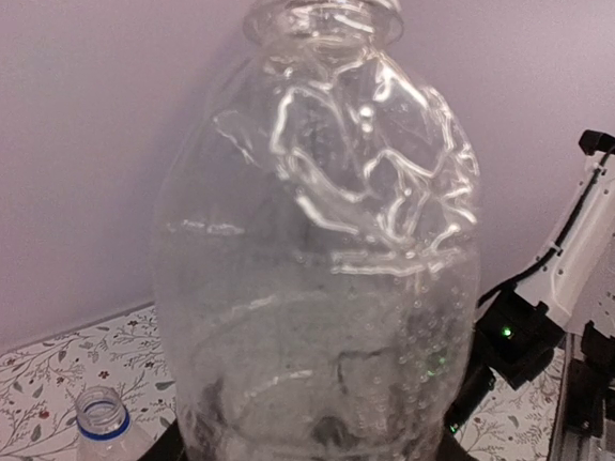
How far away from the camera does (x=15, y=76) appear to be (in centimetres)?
38.9

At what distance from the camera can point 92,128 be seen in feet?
1.70

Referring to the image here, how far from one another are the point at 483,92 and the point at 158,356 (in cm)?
77.7

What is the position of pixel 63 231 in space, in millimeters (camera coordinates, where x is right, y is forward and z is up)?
(-410, 521, -5)

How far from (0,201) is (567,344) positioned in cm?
105.5

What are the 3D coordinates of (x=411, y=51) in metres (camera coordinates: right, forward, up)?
(0.232, 0.722, 0.395)

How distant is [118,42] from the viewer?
50.3cm

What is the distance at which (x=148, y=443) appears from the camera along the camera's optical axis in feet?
1.20

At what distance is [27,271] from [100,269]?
141 mm

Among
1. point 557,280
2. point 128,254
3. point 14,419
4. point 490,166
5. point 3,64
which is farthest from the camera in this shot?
point 490,166

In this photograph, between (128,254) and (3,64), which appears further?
(128,254)

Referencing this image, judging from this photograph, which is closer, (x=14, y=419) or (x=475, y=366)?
(x=475, y=366)

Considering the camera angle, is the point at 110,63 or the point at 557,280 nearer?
the point at 557,280

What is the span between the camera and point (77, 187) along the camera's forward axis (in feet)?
1.72

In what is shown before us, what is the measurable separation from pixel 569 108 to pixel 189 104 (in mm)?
741

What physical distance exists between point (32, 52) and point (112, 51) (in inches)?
5.60

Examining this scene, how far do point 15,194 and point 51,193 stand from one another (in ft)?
0.21

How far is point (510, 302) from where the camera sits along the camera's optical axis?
1.031 feet

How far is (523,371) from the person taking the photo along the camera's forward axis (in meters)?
0.28

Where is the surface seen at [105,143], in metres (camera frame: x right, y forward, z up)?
(-0.346, 0.546, 0.146)

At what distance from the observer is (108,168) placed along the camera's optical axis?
0.56m

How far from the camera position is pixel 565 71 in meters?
0.53

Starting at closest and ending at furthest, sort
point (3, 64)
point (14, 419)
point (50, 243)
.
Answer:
point (14, 419), point (3, 64), point (50, 243)
